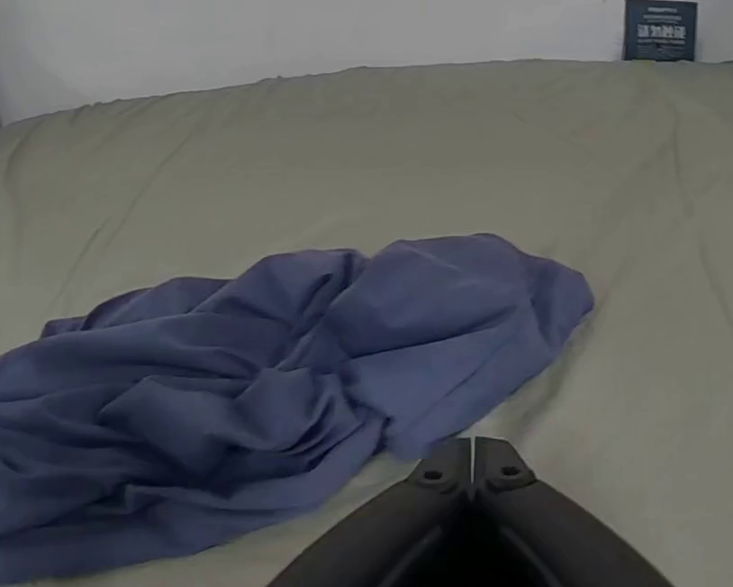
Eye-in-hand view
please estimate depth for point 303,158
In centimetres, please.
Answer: 64.9 centimetres.
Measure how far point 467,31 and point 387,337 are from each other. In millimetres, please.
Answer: 937 millimetres.
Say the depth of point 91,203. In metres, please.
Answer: 0.648 metres.
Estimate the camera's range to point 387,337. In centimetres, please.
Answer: 31.5 centimetres.
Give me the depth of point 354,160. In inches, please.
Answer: 24.3 inches.
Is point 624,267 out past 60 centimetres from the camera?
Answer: No.
